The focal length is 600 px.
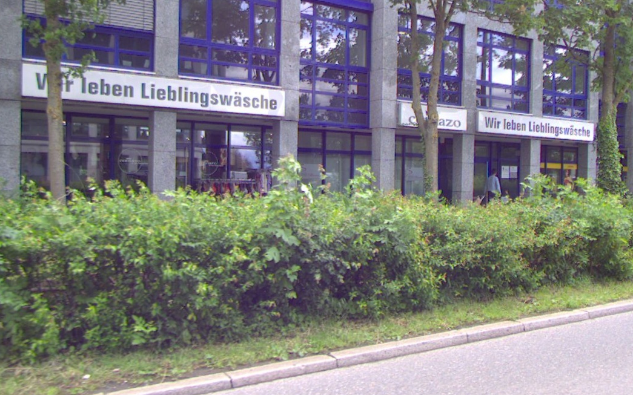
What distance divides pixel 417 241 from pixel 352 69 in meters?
13.4

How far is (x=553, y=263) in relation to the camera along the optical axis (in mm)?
8426

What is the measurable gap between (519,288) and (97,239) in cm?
528

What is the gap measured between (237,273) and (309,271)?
728 mm

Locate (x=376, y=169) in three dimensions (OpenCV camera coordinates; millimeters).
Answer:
(1900, -864, 19287)

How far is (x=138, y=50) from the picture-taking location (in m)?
14.7

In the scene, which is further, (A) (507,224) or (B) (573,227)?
(B) (573,227)

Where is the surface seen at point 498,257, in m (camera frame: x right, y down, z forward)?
(2.13, 0.68, 7.18)

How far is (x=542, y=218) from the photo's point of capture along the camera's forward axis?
8354 mm

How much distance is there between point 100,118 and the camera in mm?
17089

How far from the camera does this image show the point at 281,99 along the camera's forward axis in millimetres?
17090

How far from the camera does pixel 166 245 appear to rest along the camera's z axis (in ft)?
16.4

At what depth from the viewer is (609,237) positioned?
362 inches

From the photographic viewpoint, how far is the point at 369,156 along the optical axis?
19.5 meters

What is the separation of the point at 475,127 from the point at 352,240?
16416 millimetres

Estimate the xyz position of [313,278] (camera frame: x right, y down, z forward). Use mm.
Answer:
(-35, 760, 5864)

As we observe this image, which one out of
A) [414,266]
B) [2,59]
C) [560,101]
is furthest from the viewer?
[560,101]

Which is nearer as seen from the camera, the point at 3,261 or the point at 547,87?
the point at 3,261

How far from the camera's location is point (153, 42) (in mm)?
14851

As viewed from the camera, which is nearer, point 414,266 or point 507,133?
point 414,266

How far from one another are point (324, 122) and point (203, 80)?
4.59m

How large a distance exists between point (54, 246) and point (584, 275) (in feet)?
24.0

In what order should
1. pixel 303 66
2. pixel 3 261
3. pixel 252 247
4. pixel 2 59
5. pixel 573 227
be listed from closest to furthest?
1. pixel 3 261
2. pixel 252 247
3. pixel 573 227
4. pixel 2 59
5. pixel 303 66
